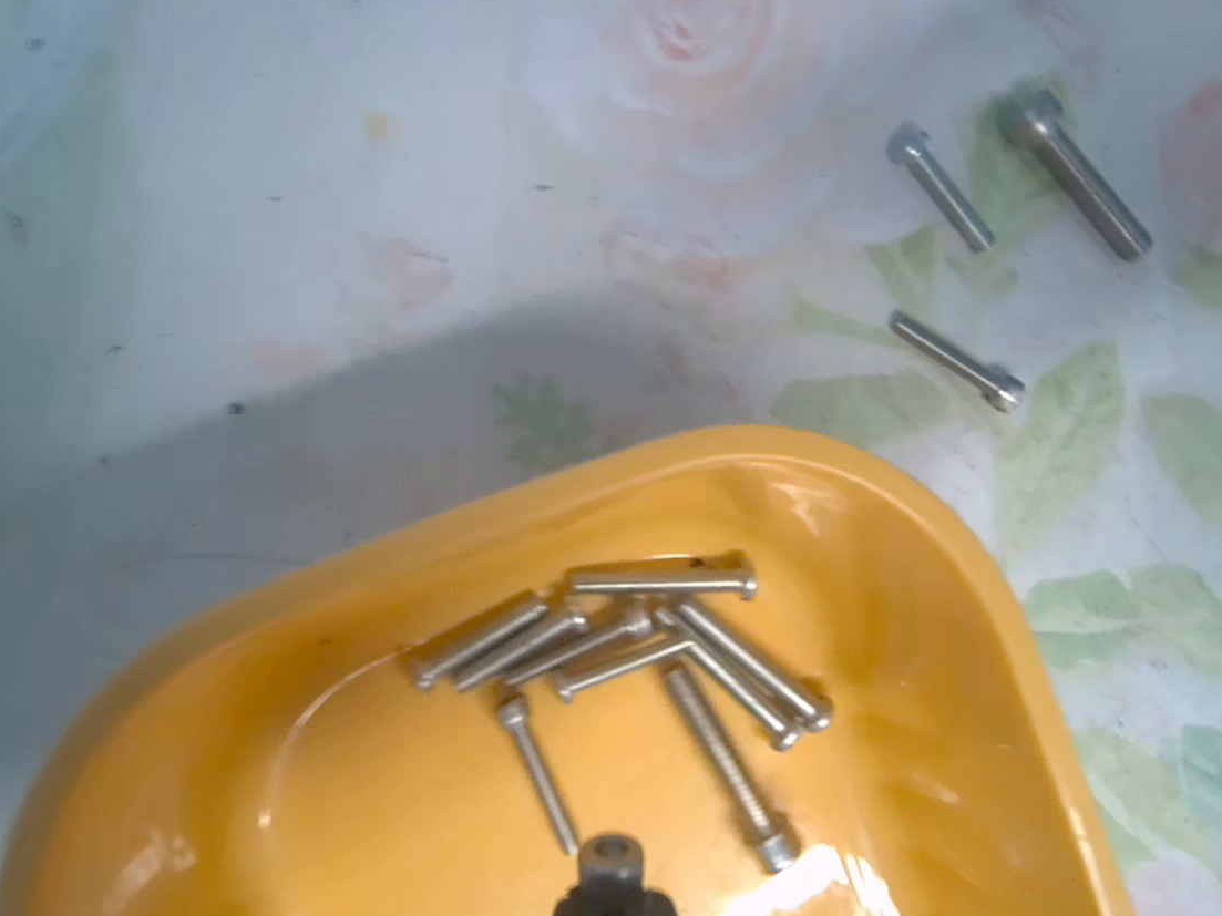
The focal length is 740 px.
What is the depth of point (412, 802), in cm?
16.6
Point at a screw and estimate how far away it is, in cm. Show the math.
Pixel: (771, 834)
Opposite edges: (669, 665), (788, 864)
Size in pixels = √((788 - 669)² + (864 - 665)²) = 232 px
Actual size ≈ 5.1 cm
Depth = focal length × actual size / size in pixels = 740 × 5.1 / 232 = 16.3 cm
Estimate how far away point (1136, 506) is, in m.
0.19
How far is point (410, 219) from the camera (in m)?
0.18
